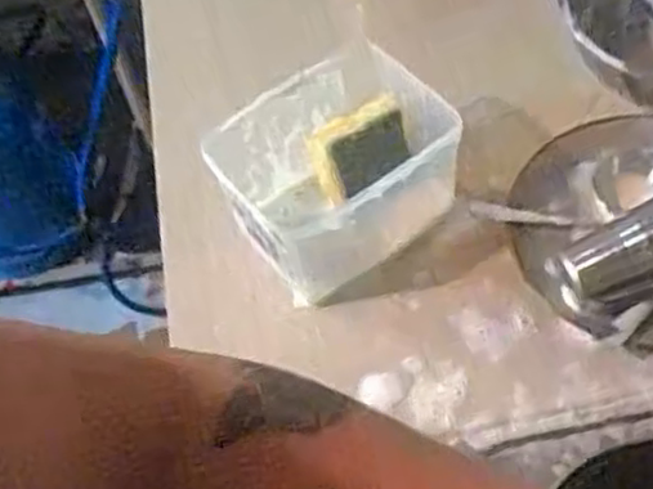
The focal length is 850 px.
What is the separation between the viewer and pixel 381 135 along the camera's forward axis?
66.2 centimetres

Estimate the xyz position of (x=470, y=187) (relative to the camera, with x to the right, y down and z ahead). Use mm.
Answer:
(125, -48, 719)

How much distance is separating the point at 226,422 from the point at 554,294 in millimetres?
385

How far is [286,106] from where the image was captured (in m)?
0.682

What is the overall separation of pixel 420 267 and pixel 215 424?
385 mm

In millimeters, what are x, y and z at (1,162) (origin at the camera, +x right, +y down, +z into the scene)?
(-515, -126, 1451)

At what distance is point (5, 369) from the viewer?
297 mm

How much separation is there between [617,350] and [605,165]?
159 millimetres

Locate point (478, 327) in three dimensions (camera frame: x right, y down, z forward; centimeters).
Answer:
(11.5, 6.3, 62.2)

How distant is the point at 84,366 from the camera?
1.002ft

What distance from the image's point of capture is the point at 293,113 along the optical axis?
0.687 meters

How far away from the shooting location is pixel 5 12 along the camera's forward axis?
123.1 cm

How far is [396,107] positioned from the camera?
2.168ft

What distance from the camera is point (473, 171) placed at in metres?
0.725

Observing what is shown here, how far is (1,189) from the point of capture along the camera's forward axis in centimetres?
148.8
